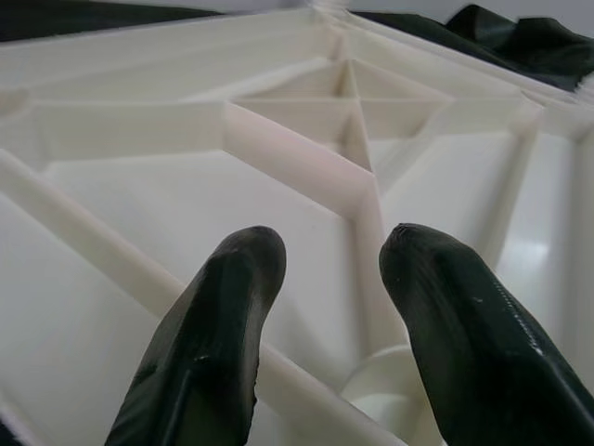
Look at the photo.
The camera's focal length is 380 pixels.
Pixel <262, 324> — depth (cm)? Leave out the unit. 8.3
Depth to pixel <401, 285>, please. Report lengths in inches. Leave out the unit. 3.5
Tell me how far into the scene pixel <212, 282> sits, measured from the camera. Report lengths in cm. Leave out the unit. 6.8
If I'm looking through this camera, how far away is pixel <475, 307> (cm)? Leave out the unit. 6.2
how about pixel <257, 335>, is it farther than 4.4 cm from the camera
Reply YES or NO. YES
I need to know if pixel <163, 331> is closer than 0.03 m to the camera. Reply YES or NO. NO
